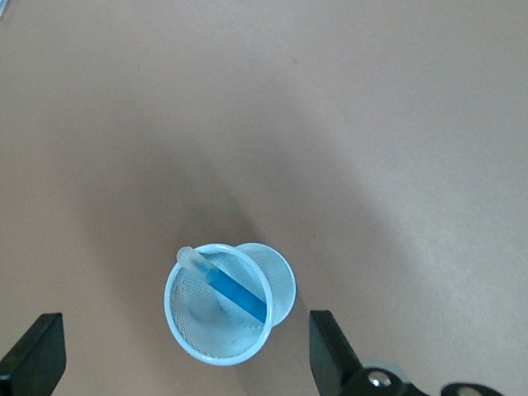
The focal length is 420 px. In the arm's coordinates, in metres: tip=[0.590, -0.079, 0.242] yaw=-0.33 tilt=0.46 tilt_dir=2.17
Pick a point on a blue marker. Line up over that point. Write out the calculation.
Blue marker: at (232, 290)
Going straight down, the gripper lands at: (296, 265)
Gap right in the image: about -0.039 m
Gap up in the image: about -0.015 m
Image right, in the arm's axes = (cos(yaw), sin(yaw)) = (cos(-0.33), sin(-0.33)) = (0.946, -0.324)
Image up, in the arm's axes = (-sin(yaw), cos(yaw)) = (0.324, 0.946)
Move = gap right * image right + gap up * image up = -0.039 * (0.946, -0.324) + (-0.015) * (0.324, 0.946) = (-0.042, -0.002) m
Target = tip + move = (0.590, -0.079) + (-0.042, -0.002) = (0.548, -0.081) m
Length of the move = sqrt((-0.042)^2 + (-0.002)^2) = 0.042 m
Lined up to begin with (within 0.02 m)? 0.042 >= 0.02, so no
